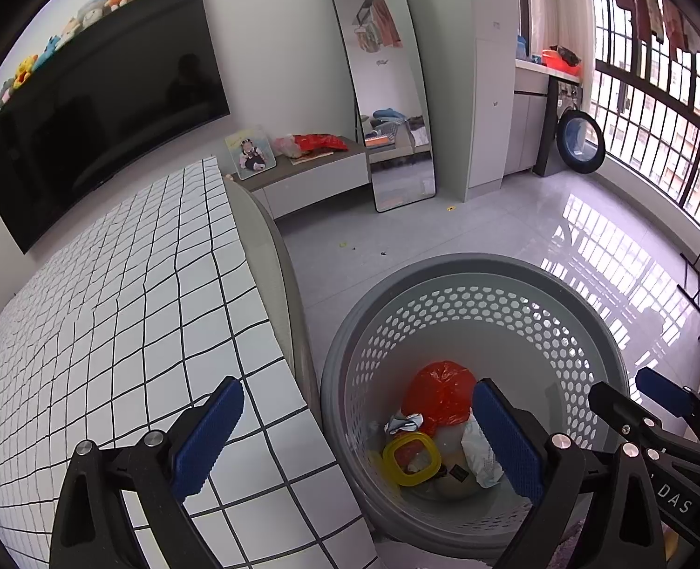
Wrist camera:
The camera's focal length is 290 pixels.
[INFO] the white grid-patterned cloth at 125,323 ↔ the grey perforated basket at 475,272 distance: 369 mm
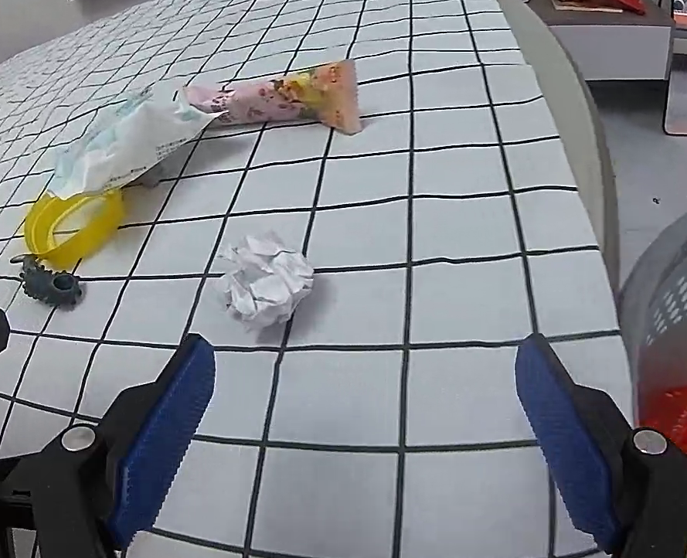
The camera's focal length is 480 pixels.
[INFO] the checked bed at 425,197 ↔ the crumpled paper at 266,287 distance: 89 mm
